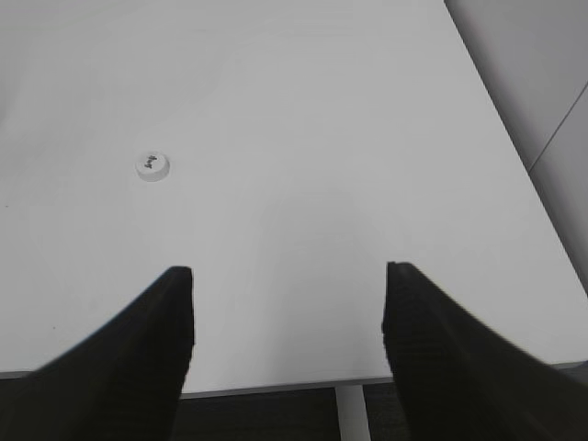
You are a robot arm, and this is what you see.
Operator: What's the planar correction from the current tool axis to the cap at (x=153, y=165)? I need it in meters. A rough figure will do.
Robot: Left by 0.13 m, then down by 0.08 m
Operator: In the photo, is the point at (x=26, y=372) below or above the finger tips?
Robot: Below
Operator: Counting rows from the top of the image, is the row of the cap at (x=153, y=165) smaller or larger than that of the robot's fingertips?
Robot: Smaller
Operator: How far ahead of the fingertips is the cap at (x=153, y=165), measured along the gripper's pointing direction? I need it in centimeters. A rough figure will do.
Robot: 32 cm
